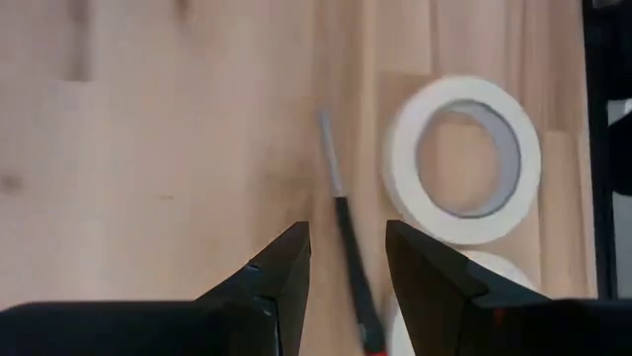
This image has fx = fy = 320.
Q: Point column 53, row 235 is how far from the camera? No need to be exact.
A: 175 millimeters
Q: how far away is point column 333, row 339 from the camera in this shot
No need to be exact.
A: 204 millimeters
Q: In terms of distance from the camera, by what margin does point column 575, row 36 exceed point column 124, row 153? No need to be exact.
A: 70 millimeters
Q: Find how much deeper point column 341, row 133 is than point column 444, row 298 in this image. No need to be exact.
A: 145 millimeters
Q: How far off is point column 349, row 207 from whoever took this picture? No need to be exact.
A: 210 millimeters
